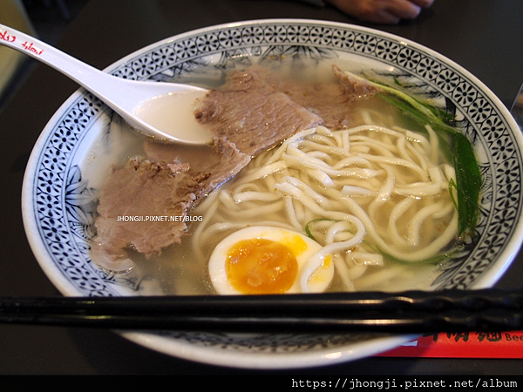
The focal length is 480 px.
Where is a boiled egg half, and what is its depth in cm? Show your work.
Location: (268, 263)
Endpoints: (209, 261), (333, 265)
Size in pixels = √((333 - 209)² + (265 - 261)²) = 124 px
Physical size ≈ 5.2 cm
Depth = focal length · physical size / size in pixels = 480 · 5.2 / 124 = 20.1 cm
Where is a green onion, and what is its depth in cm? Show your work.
Location: (451, 150)
Endpoints: (398, 82), (477, 219)
Size in pixels = √((477 - 398)² + (219 - 82)²) = 158 px
Physical size ≈ 7.8 cm
Depth = focal length · physical size / size in pixels = 480 · 7.8 / 158 = 23.7 cm
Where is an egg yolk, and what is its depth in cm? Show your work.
Location: (261, 266)
Endpoints: (225, 263), (297, 270)
Size in pixels = √((297 - 225)² + (270 - 263)²) = 72 px
Physical size ≈ 3.0 cm
Depth = focal length · physical size / size in pixels = 480 · 3.0 / 72 = 20.0 cm
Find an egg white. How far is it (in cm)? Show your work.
Location: (274, 236)
Endpoints: (211, 255), (333, 264)
Size in pixels = √((333 - 211)² + (264 - 255)²) = 122 px
Physical size ≈ 5.2 cm
Depth = focal length · physical size / size in pixels = 480 · 5.2 / 122 = 20.5 cm
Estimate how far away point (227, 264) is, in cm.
20.2
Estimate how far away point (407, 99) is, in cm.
26.6
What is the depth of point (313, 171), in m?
0.240
